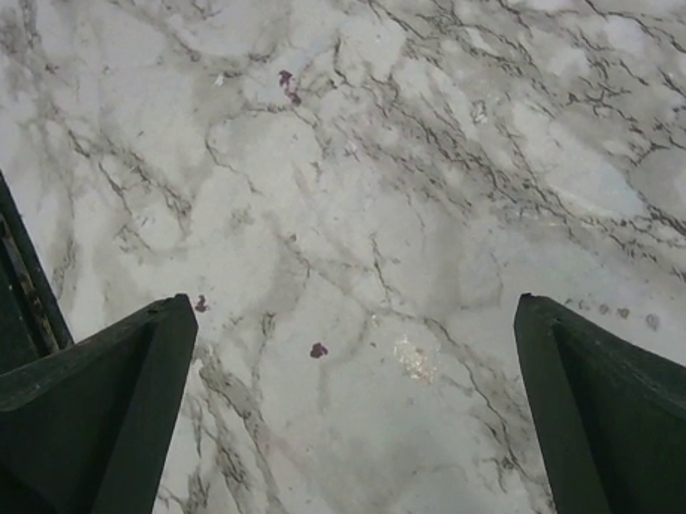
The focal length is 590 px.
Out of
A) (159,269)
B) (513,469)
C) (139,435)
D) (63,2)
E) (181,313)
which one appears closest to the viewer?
(139,435)

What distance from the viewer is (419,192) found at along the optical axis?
0.28 metres

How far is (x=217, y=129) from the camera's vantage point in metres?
0.34

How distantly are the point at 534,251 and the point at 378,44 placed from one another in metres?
0.14

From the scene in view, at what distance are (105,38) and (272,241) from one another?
0.665ft

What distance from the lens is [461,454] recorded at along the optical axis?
262 millimetres

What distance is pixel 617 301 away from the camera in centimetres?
24.0

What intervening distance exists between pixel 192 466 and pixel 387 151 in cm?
20.0

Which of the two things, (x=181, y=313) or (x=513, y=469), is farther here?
(x=513, y=469)

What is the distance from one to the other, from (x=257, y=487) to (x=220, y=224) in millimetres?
142

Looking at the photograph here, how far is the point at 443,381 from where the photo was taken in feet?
0.88

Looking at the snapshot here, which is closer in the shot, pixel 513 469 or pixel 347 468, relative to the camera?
pixel 513 469

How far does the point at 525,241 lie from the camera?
0.852 ft

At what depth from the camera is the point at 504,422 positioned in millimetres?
255

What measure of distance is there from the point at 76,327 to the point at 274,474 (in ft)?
0.54

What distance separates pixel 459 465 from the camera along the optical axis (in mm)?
262

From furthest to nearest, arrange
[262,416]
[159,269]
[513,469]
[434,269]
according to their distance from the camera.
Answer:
[159,269], [262,416], [434,269], [513,469]

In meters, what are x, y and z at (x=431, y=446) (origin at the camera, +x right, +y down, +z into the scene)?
(0.040, 0.086, 0.269)

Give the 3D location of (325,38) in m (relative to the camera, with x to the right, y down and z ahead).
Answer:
(-0.010, -0.121, 0.319)

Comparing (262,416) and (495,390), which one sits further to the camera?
(262,416)

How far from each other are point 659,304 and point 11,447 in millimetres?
231

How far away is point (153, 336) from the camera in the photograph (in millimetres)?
127

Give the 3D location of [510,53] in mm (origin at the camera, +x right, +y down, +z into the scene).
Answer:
(80, -97, 272)
